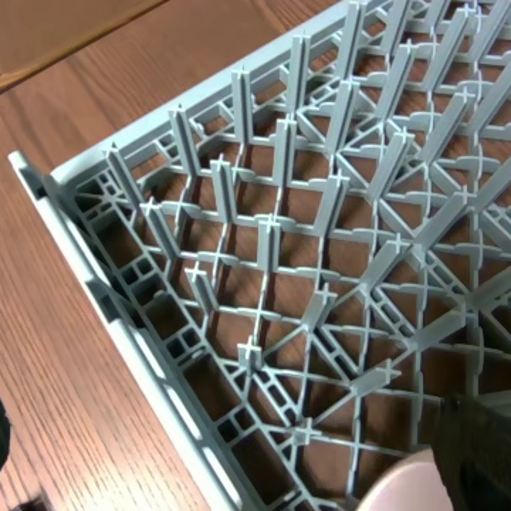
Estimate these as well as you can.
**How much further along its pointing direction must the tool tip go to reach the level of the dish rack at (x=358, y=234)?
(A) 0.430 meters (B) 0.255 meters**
B

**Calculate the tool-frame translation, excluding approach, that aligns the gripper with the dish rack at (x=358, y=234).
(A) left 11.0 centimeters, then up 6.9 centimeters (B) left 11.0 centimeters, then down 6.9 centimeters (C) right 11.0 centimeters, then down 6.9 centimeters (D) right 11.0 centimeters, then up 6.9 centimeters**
C

